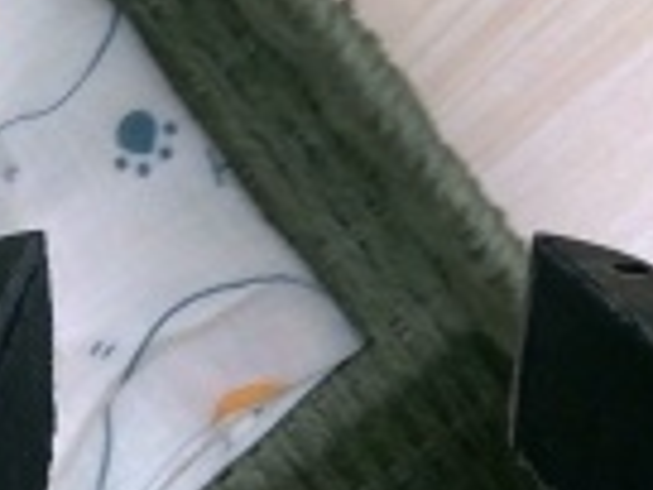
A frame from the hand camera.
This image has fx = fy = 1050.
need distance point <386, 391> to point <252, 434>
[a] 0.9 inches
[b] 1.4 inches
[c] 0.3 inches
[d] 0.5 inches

b

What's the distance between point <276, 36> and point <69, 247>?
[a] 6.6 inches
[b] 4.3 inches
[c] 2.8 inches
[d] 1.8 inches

c

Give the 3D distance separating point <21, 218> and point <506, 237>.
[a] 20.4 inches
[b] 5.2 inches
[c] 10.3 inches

b

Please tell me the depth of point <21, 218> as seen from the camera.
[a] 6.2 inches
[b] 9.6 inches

b

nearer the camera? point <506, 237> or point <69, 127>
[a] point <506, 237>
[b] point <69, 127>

a

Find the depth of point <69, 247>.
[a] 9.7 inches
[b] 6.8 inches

a

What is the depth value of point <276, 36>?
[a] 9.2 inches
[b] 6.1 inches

a

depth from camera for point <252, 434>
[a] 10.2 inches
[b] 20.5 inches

a

